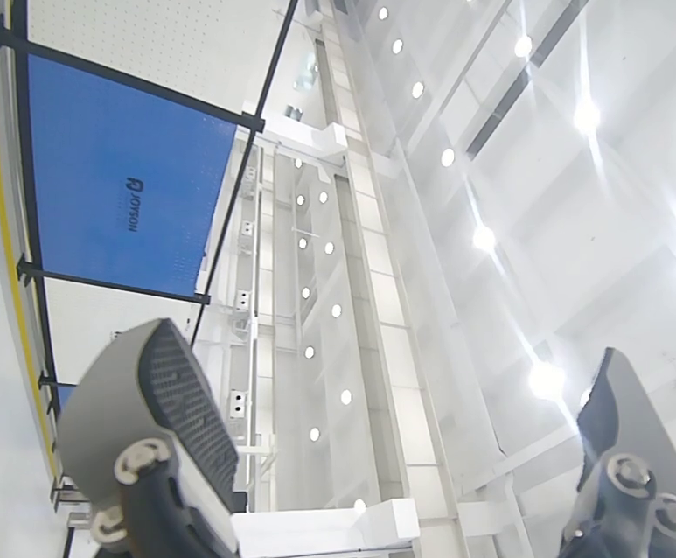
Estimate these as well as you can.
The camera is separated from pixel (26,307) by 314.7 centimetres.
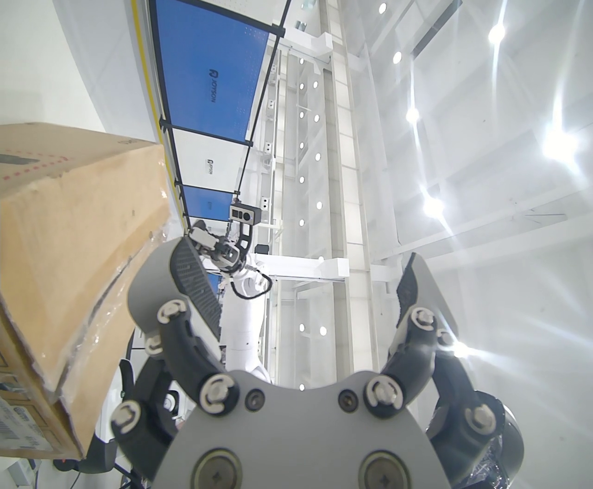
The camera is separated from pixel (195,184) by 404.9 centimetres.
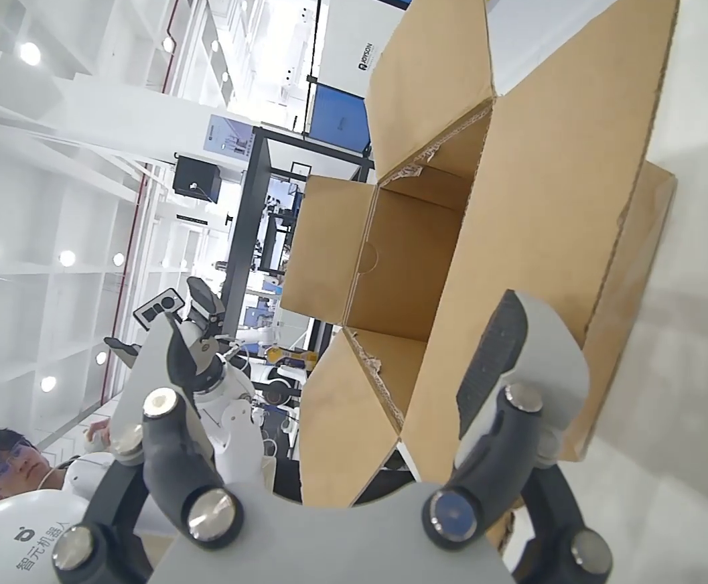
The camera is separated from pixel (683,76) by 22.2 centimetres.
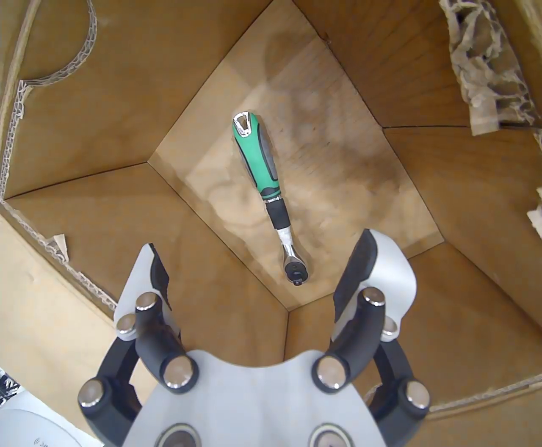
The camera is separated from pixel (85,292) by 13.4 centimetres.
